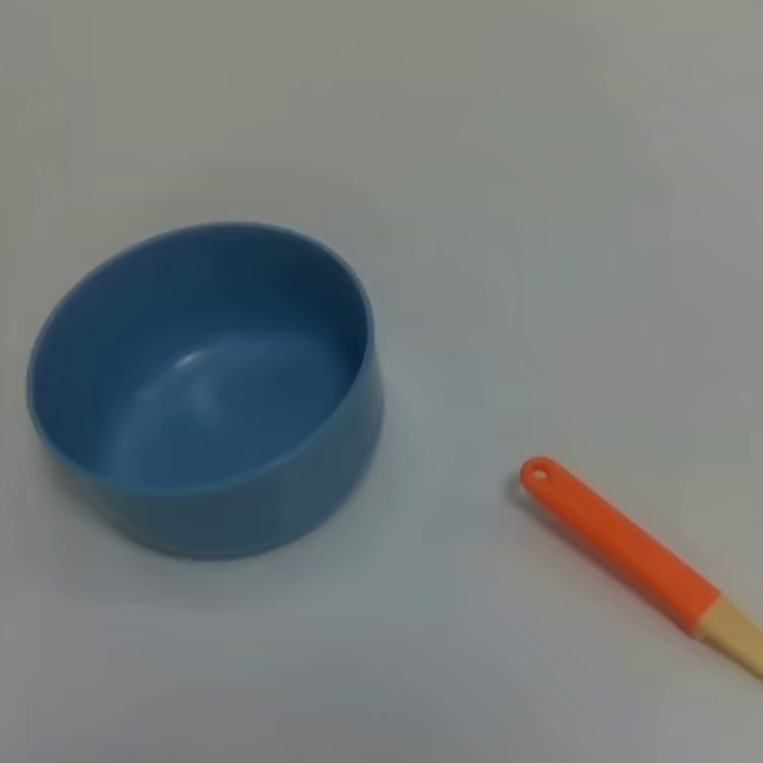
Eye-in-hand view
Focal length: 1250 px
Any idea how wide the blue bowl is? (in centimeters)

11.0 centimetres.

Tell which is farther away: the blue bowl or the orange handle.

The blue bowl.

